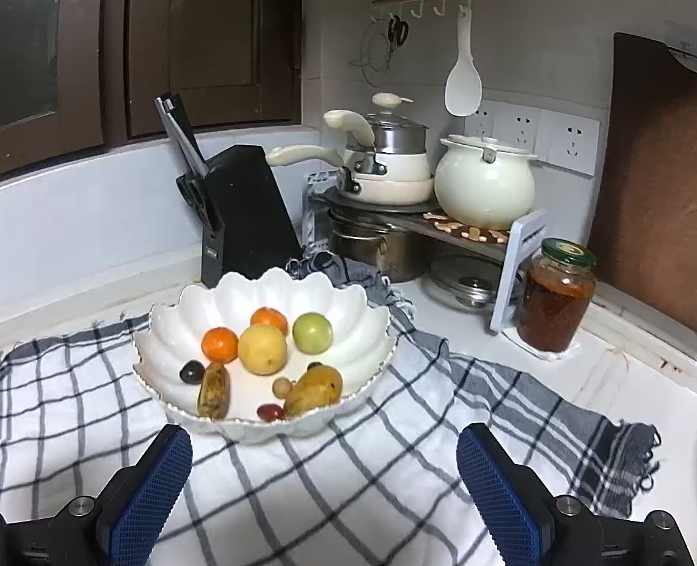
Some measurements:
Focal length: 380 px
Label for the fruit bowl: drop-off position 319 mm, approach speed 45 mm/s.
Is the white scalloped bowl at column 354, row 304 nearer to the point the photo was taken from than the mango at column 314, row 391?
Answer:
no
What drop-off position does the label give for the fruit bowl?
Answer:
319 mm
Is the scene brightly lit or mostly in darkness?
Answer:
Brightly lit
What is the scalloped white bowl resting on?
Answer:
The bowl is resting on a checked cloth.
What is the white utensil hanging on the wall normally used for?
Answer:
Scooping or serving food
How much larger is the depth of the spot at column 369, row 192 than that of the spotted banana at column 212, row 388? A rough figure will do.
Answer:
about 10 inches
